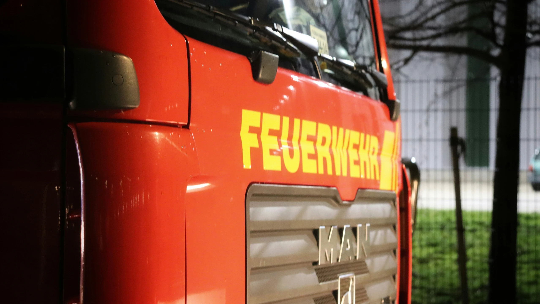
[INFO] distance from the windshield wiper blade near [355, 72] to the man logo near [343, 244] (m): 0.89
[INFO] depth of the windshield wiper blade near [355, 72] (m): 3.90
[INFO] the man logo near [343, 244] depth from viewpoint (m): 3.54
